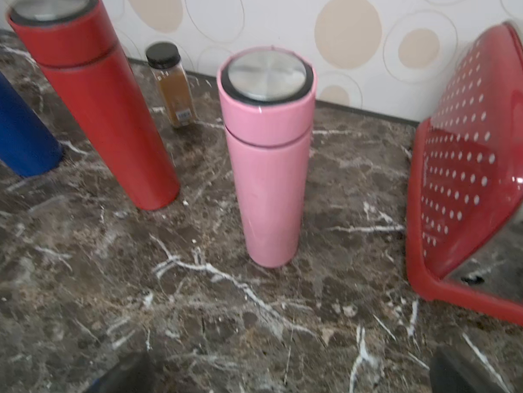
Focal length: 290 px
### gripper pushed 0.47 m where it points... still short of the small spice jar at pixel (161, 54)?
No.

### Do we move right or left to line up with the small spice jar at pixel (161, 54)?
left

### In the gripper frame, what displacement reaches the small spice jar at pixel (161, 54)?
Left 0.176 m / up 0.079 m / forward 0.360 m.

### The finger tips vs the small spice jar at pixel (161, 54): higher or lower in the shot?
Lower.

